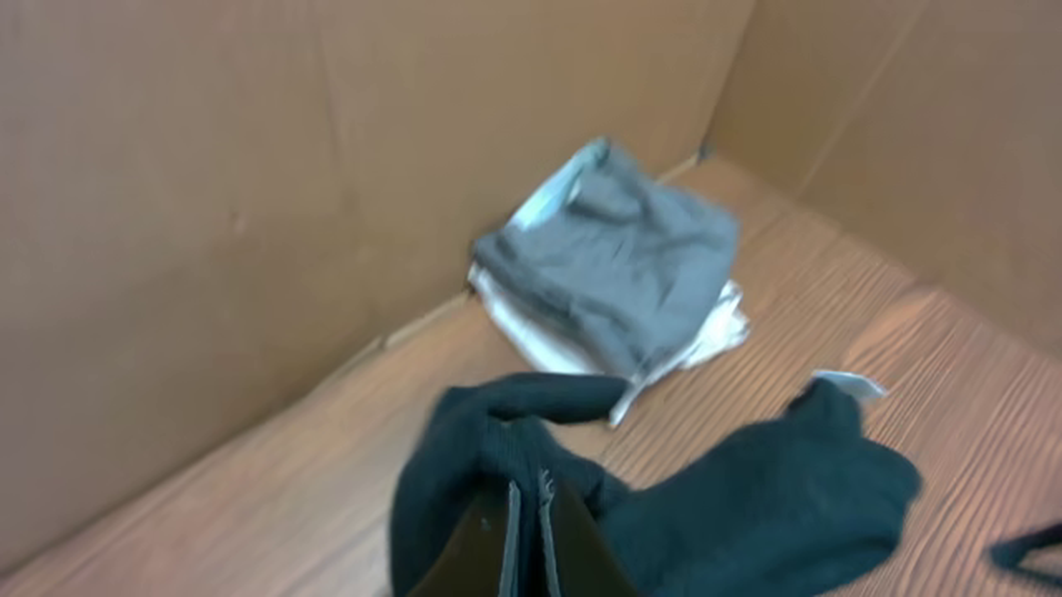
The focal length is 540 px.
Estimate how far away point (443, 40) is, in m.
0.457
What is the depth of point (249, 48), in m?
0.350
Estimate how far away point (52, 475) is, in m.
0.438
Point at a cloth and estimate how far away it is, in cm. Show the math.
Location: (614, 266)
Edges: (545, 199), (704, 321)
Span in the image = sqrt((704 - 545)^2 + (321 - 199)^2) = 200 px
Real span ≈ 25.4 cm
Distance from the camera = focal length * real span / span in the image = 540 * 25.4 / 200 = 68.6 cm
